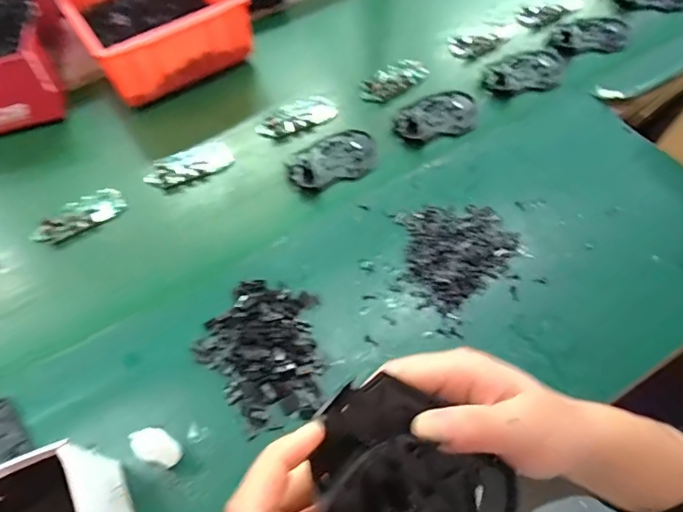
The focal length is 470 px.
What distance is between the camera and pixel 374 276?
1.559ft

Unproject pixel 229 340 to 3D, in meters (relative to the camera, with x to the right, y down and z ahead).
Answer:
(-0.103, 0.078, 0.428)

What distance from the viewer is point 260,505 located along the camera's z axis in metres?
0.173

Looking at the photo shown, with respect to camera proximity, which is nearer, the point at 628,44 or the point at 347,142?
the point at 347,142

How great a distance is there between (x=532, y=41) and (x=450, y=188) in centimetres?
31.7

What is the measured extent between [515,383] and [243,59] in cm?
59.6

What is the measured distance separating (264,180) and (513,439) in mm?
407

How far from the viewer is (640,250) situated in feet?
1.617

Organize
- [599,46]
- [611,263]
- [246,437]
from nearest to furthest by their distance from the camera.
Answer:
[246,437]
[611,263]
[599,46]

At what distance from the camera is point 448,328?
44.4 cm

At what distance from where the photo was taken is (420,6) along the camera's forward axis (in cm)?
83.8

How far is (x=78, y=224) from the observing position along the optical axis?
0.520m

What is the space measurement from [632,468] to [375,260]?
27.5 cm

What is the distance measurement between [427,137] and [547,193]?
15.2cm

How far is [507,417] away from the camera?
0.724 ft

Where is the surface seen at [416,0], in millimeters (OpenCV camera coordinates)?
(130, -447, 836)

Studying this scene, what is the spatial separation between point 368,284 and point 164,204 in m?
0.256

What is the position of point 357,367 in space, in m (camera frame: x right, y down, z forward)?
(0.014, 0.102, 0.425)

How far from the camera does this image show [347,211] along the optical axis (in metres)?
0.517

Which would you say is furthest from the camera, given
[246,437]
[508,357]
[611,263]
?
[611,263]

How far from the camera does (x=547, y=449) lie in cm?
23.0

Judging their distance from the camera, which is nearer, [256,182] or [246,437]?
[246,437]

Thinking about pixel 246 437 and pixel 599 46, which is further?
pixel 599 46
